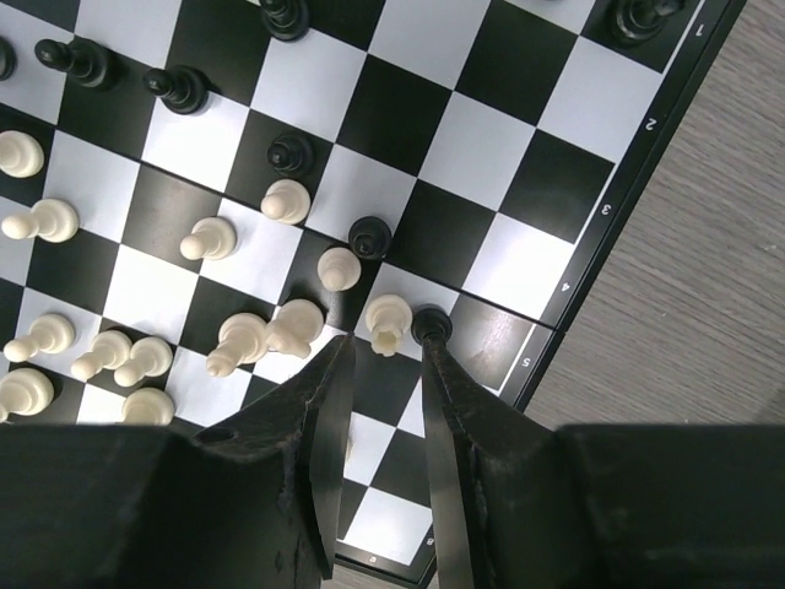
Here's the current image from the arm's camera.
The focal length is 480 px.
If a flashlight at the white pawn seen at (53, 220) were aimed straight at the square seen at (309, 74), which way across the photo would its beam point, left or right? Right
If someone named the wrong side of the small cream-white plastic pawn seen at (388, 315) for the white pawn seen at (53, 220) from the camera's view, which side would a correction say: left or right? Left
